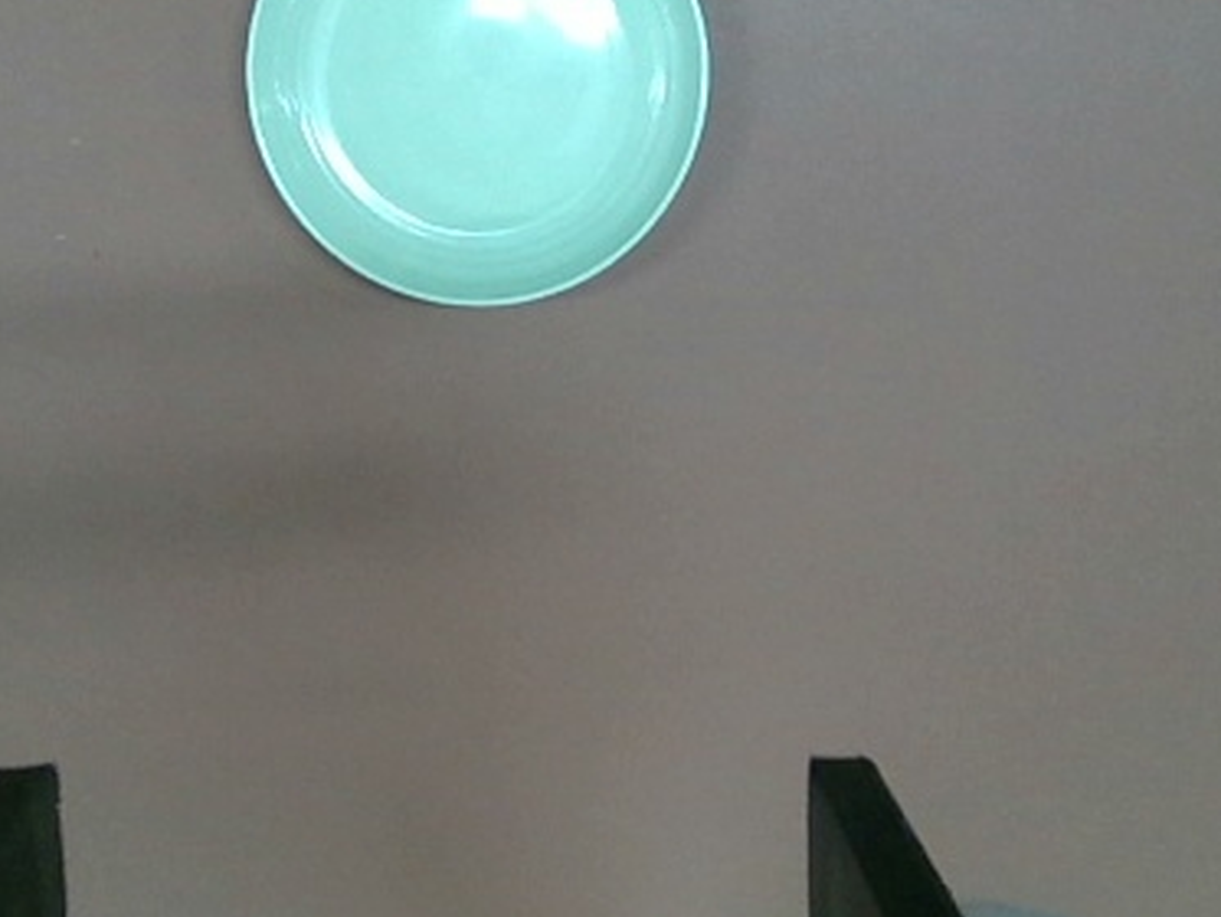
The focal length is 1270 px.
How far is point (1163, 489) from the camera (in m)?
0.586
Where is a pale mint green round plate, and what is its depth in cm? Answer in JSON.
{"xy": [479, 37], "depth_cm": 55.8}
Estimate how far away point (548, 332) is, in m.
0.582
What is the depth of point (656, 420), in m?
0.587
